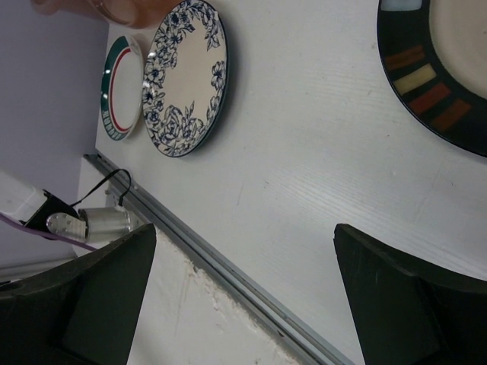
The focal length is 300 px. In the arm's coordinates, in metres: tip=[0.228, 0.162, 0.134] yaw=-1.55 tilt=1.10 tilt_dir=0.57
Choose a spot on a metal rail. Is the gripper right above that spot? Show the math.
Metal rail: pixel (228, 266)
Spot straight below the gripper: (370, 214)
Error right in the picture: about -0.183 m
Error up in the picture: about -0.075 m
Picture right, in the arm's axes = (cos(yaw), sin(yaw)) = (cos(-1.55), sin(-1.55)) = (0.021, -1.000)
Picture up, in the arm's axes = (-sin(yaw), cos(yaw)) = (1.000, 0.021)
Move = error right * picture right + error up * picture up = -0.183 * (0.021, -1.000) + (-0.075) * (1.000, 0.021) = (-0.079, 0.181) m
Target = tip + move = (0.228, 0.162) + (-0.079, 0.181) = (0.149, 0.343) m
Length of the move = sqrt((-0.079)^2 + 0.181^2) = 0.197 m
Lined up (within 0.02 m)? 0.197 >= 0.02, so no
